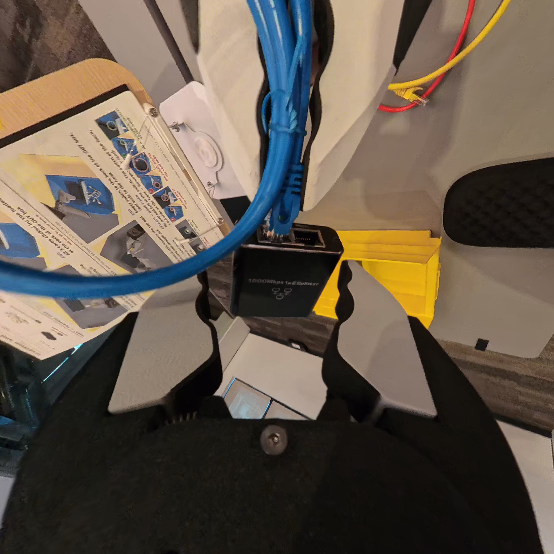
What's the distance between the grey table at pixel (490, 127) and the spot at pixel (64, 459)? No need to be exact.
44 centimetres.

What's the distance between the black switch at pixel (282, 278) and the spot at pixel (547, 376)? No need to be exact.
228 centimetres.

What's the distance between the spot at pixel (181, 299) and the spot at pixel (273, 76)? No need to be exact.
8 centimetres.

